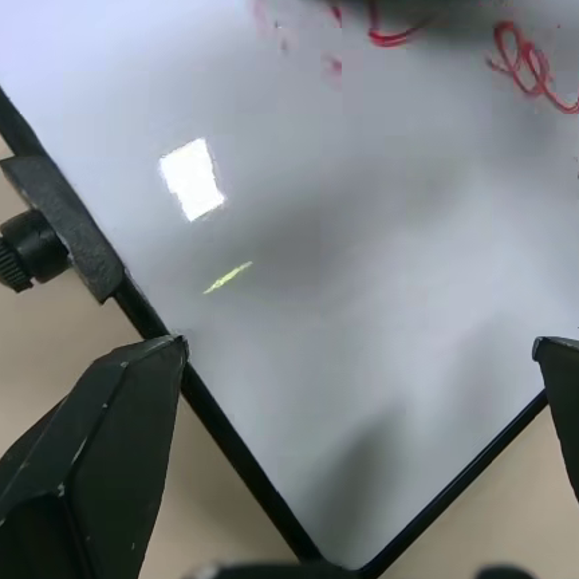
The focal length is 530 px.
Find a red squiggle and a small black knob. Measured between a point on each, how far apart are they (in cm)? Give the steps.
Red squiggle: at (530, 55), depth ≈ 16.0 cm
Small black knob: at (27, 252), depth ≈ 9.5 cm
Offset across the image ≈ 13.4 cm
Depth offset = 16.0 - 9.5 = 6.5 cm
Straight-line distance = √(offset across the image² + depth offset²) = √(13.4² + 6.5²) = 14.9 cm
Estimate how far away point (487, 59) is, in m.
0.153
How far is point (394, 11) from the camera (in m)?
0.141
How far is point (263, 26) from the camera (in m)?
0.126
